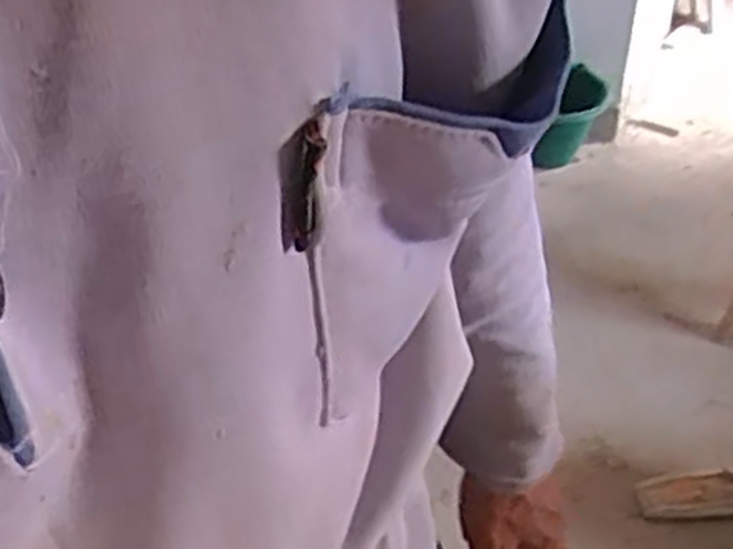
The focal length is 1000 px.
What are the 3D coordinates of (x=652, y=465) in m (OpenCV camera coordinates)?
(0.496, 0.331, 1.688)

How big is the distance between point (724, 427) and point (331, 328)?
1.529m

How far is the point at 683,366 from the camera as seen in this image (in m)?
1.820

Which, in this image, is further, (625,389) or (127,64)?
(625,389)

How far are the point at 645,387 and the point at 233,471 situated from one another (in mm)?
1724

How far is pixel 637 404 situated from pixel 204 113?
69.07 inches

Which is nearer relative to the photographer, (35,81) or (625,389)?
(35,81)

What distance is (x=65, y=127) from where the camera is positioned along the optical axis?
7.15 inches

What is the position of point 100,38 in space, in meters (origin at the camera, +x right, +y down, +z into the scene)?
(-0.045, -0.040, 0.175)

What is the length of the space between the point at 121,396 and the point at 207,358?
2.0 cm

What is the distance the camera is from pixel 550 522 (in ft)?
1.780

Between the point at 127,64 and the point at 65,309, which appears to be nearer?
the point at 127,64

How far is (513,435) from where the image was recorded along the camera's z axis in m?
0.509

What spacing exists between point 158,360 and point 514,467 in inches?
13.66

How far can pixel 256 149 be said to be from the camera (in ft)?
0.656

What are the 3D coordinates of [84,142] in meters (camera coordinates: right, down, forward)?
(-0.050, -0.023, 0.183)

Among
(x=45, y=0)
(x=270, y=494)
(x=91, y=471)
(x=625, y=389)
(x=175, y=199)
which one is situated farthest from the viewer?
(x=625, y=389)

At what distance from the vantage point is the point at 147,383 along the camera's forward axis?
0.213 metres

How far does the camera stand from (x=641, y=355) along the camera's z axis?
1.909 m

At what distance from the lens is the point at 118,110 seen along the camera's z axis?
0.182 m

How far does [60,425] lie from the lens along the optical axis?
0.692 feet

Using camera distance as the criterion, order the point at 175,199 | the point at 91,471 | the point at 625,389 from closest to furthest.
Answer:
the point at 175,199 < the point at 91,471 < the point at 625,389

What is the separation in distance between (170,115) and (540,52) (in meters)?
0.098
